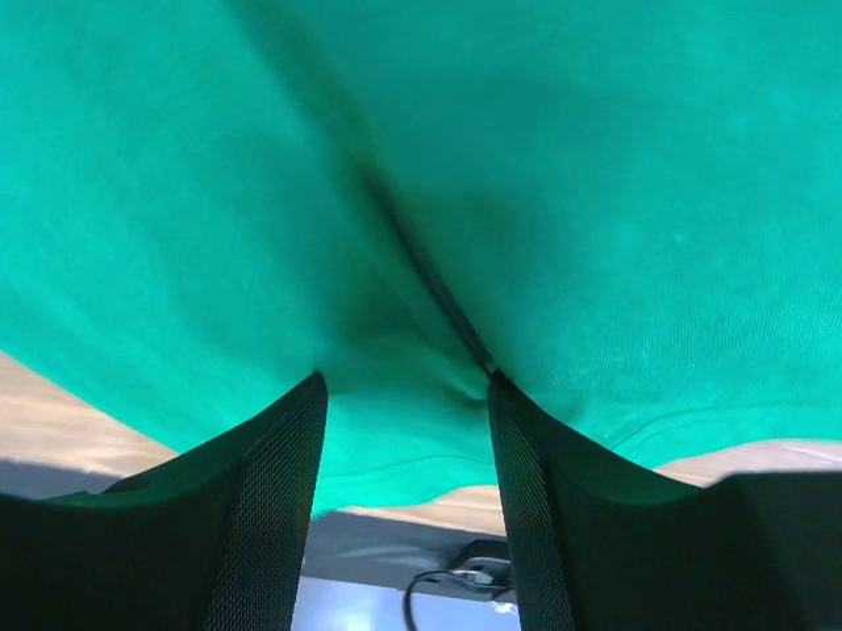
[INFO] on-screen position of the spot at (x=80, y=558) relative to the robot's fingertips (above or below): below
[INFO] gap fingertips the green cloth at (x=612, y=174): 80 mm
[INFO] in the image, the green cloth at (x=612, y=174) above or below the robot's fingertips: above
